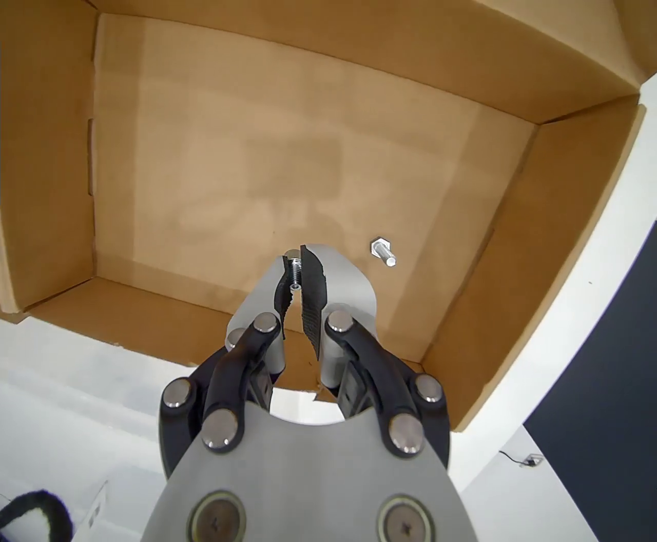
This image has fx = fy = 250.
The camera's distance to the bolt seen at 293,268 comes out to 5.0 in.
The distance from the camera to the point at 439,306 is 7.7 in.
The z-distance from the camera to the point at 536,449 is 49.6 in.
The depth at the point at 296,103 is 6.3 in.
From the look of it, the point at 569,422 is 24.8 in from the camera.
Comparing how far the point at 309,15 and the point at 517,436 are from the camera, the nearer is the point at 309,15.
